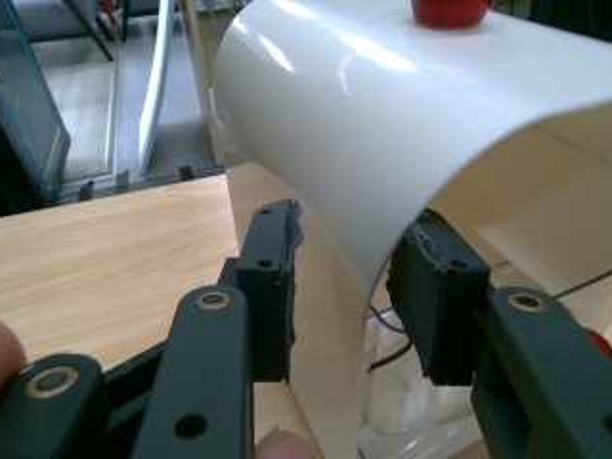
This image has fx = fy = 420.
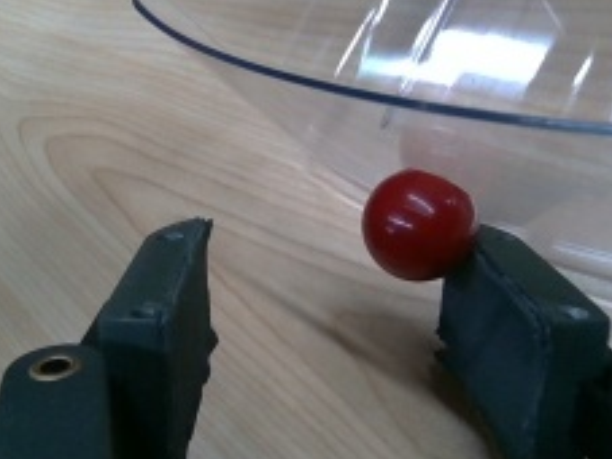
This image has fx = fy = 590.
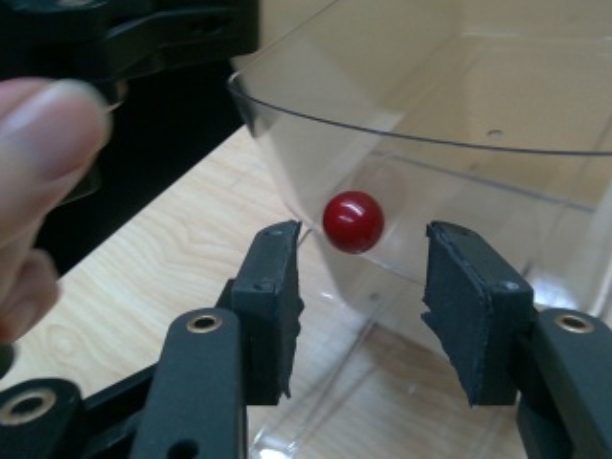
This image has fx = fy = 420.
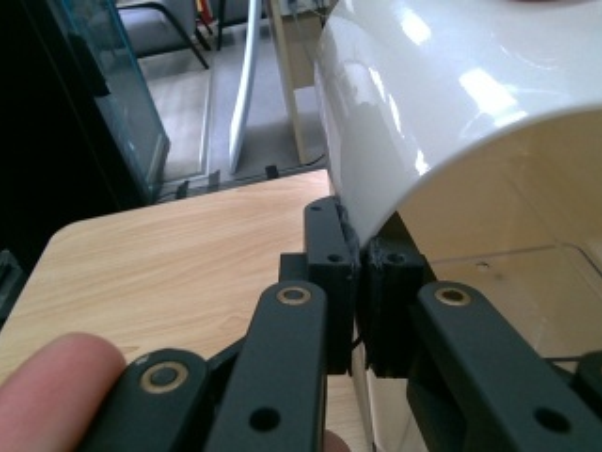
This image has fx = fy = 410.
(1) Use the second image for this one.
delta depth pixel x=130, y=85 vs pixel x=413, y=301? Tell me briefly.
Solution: Estimated 9.3 centimetres.
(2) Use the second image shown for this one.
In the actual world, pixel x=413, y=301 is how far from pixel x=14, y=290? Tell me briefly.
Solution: Around 12.8 centimetres, point to point.
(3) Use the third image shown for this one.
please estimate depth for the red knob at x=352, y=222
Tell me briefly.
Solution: Depth: 12.5 centimetres.
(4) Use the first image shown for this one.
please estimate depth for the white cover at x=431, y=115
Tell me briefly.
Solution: Looks like 9.3 centimetres.
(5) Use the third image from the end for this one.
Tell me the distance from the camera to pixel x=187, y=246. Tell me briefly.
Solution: 9.0 centimetres, roughly.
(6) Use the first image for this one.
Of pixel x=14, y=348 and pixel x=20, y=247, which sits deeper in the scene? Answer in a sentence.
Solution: Pixel x=20, y=247 is further away.
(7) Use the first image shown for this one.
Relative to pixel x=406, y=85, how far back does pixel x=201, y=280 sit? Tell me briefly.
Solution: 24.1 centimetres more distance.
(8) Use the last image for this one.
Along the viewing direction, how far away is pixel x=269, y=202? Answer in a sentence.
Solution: It's about 42.9 centimetres away.
